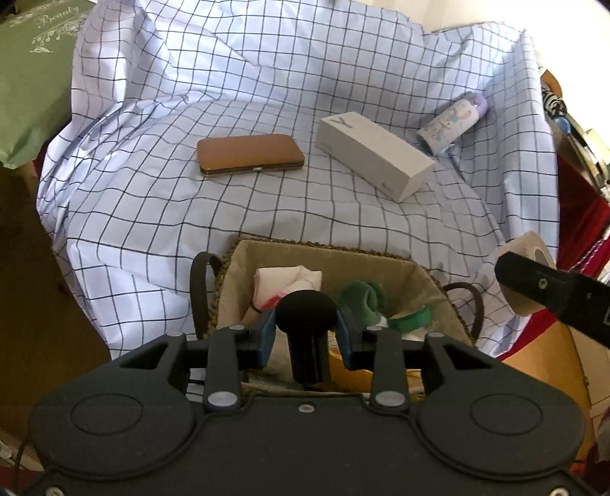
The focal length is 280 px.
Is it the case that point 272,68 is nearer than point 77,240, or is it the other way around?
point 77,240

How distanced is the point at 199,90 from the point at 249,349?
1.906 ft

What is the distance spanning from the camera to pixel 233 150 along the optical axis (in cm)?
37.7

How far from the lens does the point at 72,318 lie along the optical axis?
26.61 inches

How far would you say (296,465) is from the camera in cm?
4.1

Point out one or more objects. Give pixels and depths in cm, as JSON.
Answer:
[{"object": "black knob", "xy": [305, 308], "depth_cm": 13.0}, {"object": "printed bottle", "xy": [453, 121], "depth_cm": 48.8}, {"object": "white cloth", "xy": [289, 283], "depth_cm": 27.2}, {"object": "green cloth", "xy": [362, 300], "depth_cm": 29.0}, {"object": "brown case", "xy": [249, 154], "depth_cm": 37.8}, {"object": "checked sheet", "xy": [191, 229], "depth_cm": 29.2}]

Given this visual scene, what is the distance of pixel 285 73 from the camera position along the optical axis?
20.27 inches

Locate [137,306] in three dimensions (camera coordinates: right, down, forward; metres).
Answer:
(-0.214, 0.073, 0.308)

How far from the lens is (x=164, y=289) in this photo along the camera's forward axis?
0.981 ft

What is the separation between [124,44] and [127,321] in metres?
0.441

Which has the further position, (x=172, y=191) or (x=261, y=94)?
(x=261, y=94)

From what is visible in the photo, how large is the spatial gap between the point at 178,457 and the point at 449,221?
43.7 cm

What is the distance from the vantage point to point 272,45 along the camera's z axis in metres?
0.464

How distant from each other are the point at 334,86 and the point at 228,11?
284mm

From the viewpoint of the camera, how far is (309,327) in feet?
0.420

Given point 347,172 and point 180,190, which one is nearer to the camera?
point 180,190

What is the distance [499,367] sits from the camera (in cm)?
6.2

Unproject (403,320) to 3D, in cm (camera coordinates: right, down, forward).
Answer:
(9.9, 7.4, 27.6)
